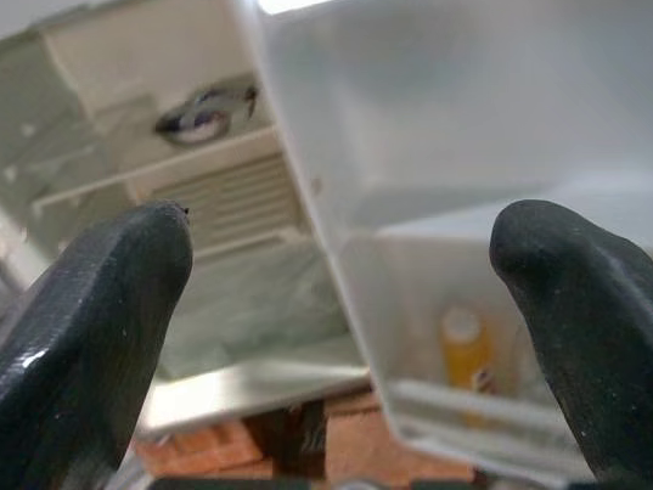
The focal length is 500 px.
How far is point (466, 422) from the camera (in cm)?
56.8
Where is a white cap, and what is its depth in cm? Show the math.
Location: (461, 325)
Opposite edges: (442, 324), (480, 324)
Size in the image = 480 - 442 = 38 px
Real size ≈ 4.1 cm
Depth = focal length × real size / size in the image = 500 × 4.1 / 38 = 53.9 cm
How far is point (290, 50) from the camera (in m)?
0.371
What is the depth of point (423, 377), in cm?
56.7
